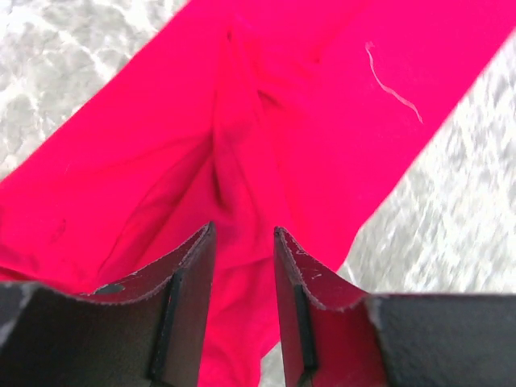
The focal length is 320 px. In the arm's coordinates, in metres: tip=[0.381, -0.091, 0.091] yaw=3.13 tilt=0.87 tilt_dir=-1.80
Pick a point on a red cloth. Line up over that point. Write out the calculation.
Red cloth: at (251, 121)
Where the gripper would land: (223, 217)
Gap right in the image: about 0.018 m
Gap up in the image: about 0.066 m
Image right, in the arm's axes = (cos(yaw), sin(yaw)) = (cos(3.13), sin(3.13)) = (-1.000, 0.012)
Image up, in the arm's axes = (-sin(yaw), cos(yaw)) = (-0.012, -1.000)
Move = gap right * image right + gap up * image up = 0.018 * (-1.000, 0.012) + 0.066 * (-0.012, -1.000) = (-0.019, -0.066) m
Target = tip + move = (0.381, -0.091) + (-0.019, -0.066) = (0.362, -0.157) m
Distance to move = sqrt((-0.019)^2 + (-0.066)^2) = 0.069 m
Lined up before moving (within 0.02 m)? 0.069 >= 0.02, so no
